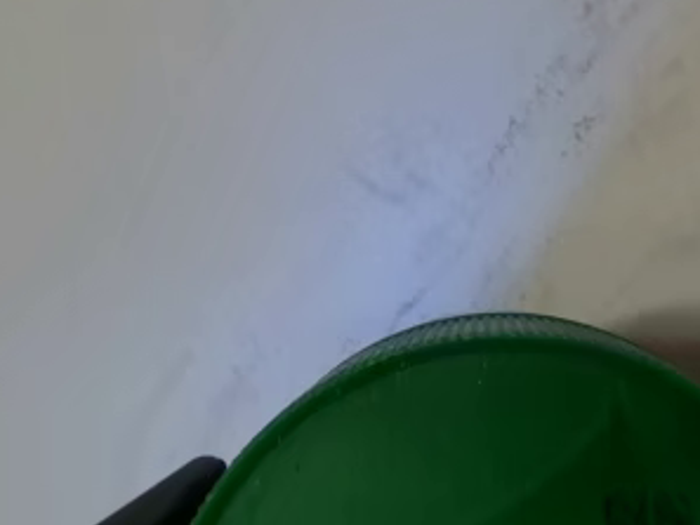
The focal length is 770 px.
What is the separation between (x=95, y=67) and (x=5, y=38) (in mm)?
19

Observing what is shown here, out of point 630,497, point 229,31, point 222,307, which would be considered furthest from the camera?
point 222,307

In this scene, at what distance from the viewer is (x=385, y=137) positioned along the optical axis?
0.636 feet

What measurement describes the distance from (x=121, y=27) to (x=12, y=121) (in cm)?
3.3

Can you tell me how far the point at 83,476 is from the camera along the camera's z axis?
221mm

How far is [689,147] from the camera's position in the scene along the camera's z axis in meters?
0.198

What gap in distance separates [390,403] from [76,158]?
0.141m

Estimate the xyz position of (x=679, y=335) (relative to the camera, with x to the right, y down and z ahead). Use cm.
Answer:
(9.9, 2.2, 21.8)

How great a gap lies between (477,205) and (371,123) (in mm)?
35

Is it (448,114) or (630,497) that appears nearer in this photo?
(630,497)

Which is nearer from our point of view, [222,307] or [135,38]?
[135,38]

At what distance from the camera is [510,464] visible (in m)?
0.073

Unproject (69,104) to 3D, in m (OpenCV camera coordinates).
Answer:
(-0.063, -0.037, 0.190)

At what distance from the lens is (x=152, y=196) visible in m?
0.197

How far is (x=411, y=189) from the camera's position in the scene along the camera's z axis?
7.81 inches

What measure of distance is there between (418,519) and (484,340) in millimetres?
18

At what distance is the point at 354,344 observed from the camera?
0.212 metres

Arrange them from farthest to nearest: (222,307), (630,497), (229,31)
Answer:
(222,307) → (229,31) → (630,497)

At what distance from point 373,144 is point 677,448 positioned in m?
0.136

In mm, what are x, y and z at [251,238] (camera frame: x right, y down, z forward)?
(-24, -6, 201)

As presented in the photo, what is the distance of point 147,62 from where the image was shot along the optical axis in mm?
187

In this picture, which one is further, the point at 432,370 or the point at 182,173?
the point at 182,173

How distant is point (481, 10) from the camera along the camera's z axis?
0.184m
